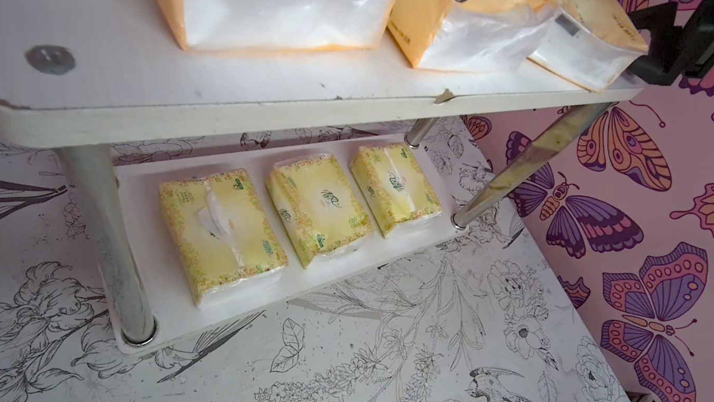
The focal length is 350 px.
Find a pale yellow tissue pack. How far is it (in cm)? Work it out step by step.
Pixel: (213, 211)
Edge pixels: (195, 179), (241, 280)
Size in pixels = √((241 − 195)² + (280 − 179)²) = 111 px
Physical size ≈ 11.6 cm
Depth = focal length × physical size ÷ size in pixels = 350 × 11.6 ÷ 111 = 36.6 cm
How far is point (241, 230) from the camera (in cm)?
36.4
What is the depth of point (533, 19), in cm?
19.3
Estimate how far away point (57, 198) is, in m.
0.412
